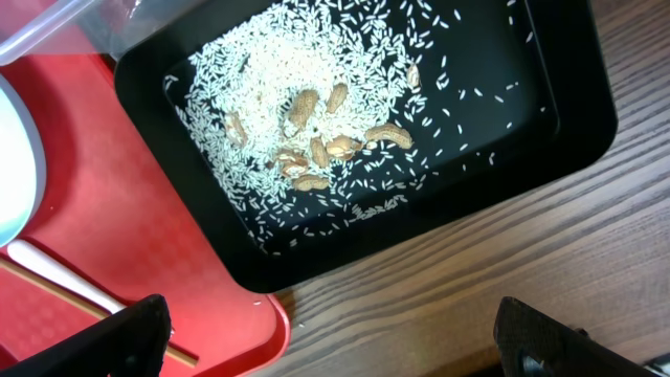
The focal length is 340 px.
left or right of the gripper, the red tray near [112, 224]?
Left.
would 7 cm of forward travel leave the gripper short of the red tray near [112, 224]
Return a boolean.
True
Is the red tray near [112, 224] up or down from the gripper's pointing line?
Down.
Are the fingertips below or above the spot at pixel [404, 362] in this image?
Above.
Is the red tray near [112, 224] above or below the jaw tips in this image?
Above.
